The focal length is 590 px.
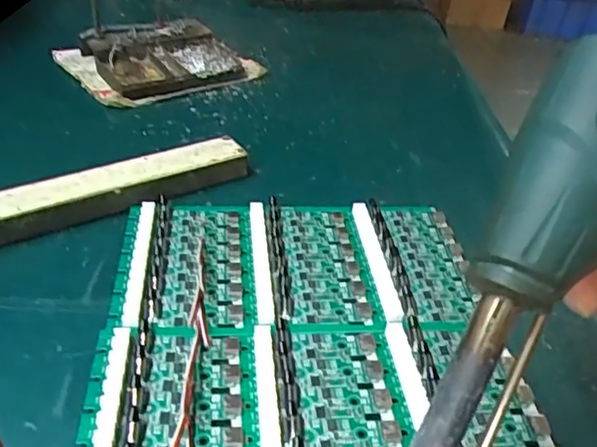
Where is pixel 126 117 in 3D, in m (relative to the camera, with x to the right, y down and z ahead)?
(-0.129, -0.080, 0.441)

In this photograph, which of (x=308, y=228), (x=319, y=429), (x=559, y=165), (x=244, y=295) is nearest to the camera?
(x=559, y=165)

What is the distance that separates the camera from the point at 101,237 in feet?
1.07

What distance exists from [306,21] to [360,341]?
45.9cm

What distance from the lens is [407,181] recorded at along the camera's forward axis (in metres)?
0.40

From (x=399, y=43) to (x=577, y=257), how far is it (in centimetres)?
53.0

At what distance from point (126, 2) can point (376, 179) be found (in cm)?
39.5

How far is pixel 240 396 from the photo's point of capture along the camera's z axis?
24.5 centimetres

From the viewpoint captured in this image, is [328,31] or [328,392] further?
[328,31]

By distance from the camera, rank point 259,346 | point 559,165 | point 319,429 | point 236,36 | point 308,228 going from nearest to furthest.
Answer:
point 559,165 → point 319,429 → point 259,346 → point 308,228 → point 236,36

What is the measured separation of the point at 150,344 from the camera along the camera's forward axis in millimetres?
261

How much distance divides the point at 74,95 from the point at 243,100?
135 mm

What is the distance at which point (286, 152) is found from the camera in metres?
0.42

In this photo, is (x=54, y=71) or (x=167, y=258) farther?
(x=54, y=71)

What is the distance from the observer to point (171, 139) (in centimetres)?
42.3

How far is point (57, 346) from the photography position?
0.868 feet

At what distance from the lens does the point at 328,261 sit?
0.32 meters

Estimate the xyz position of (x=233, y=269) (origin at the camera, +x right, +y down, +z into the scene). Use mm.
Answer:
(-34, 24, 308)

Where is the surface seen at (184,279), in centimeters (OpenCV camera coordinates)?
(-5.9, 2.9, 29.9)

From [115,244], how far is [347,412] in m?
0.16

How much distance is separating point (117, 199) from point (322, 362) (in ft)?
0.52

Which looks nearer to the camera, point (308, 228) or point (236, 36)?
point (308, 228)

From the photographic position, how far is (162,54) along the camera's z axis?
0.51m
